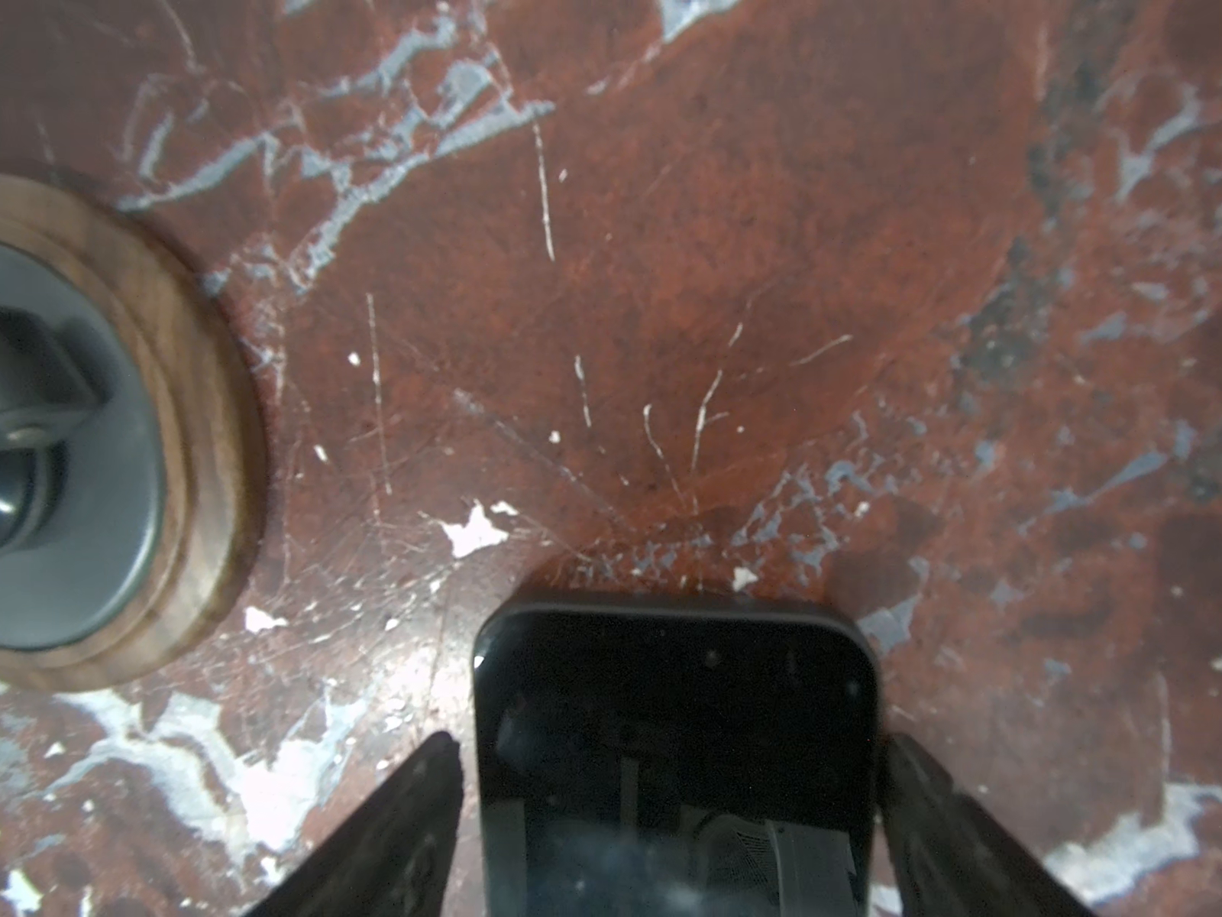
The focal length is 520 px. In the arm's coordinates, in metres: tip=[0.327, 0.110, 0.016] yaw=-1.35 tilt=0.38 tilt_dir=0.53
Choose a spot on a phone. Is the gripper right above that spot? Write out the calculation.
Phone: pixel (678, 730)
Going straight down, the gripper lands at: (656, 757)
Offset right in the picture ≈ 0.004 m
Offset up in the picture ≈ 0.007 m
Picture right, in the arm's axes = (cos(yaw), sin(yaw)) = (cos(-1.35), sin(-1.35)) = (0.219, -0.976)
Picture up, in the arm's axes = (-sin(yaw), cos(yaw)) = (0.976, 0.219)
Move = offset right * picture right + offset up * picture up = 0.004 * (0.219, -0.976) + 0.007 * (0.976, 0.219) = (0.008, -0.002) m
Goal = tip + move = (0.327, 0.110) + (0.008, -0.002) = (0.335, 0.108) m
Length of the move = sqrt(0.008^2 + (-0.002)^2) = 0.008 m
Lined up (within 0.02 m)? 0.008 < 0.02, so yes
